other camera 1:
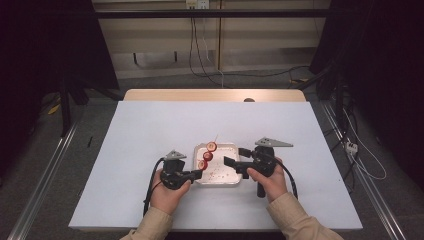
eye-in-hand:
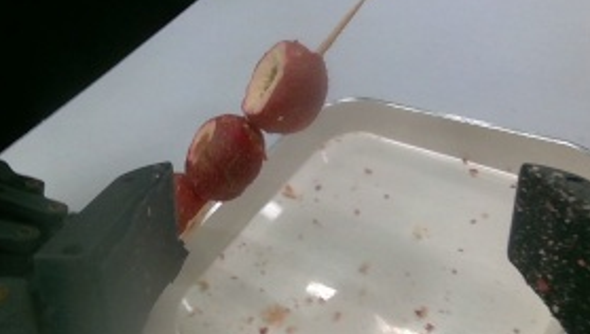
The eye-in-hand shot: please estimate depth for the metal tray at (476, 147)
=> ~18.9 cm
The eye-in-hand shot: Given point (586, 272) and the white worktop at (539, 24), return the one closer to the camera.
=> Point (586, 272)
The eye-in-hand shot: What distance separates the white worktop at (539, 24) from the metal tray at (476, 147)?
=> ~10.1 cm
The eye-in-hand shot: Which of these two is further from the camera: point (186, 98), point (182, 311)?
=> Point (186, 98)
